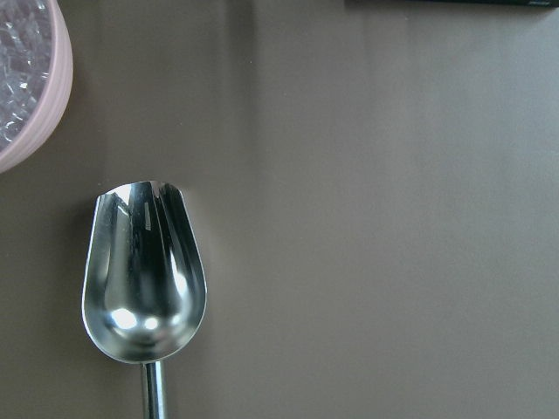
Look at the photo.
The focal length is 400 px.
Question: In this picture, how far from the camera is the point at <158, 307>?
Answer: 33 cm

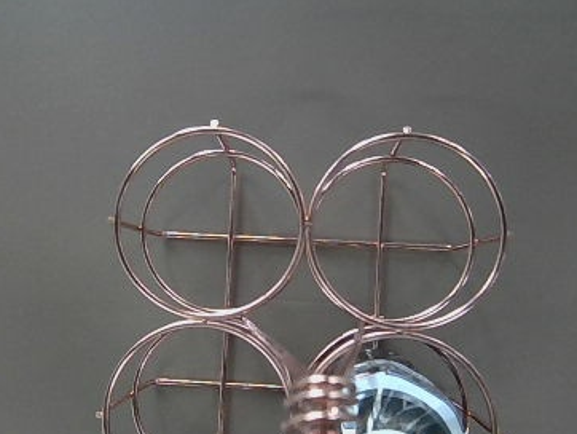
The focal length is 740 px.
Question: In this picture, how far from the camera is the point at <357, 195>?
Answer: 45 cm

